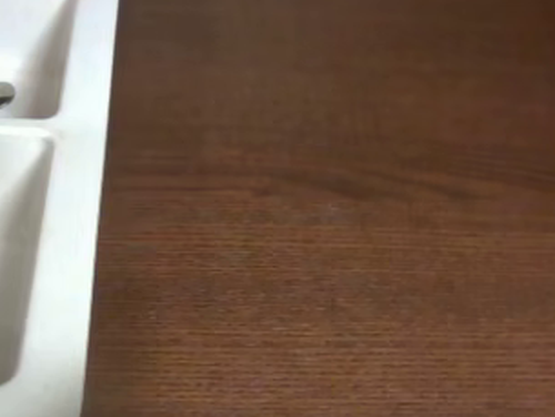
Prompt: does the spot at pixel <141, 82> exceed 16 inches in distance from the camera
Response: No.

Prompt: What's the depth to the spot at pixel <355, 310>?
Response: It's roughly 24.2 centimeters from the lens.

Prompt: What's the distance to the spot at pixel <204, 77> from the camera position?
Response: It's about 30.9 centimeters away.

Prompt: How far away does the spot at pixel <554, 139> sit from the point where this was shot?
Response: It's about 34.0 centimeters away.

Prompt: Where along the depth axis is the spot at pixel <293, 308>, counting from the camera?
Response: The camera is 23.5 centimeters from the spot at pixel <293, 308>.

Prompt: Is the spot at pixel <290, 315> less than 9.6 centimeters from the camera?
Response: No.

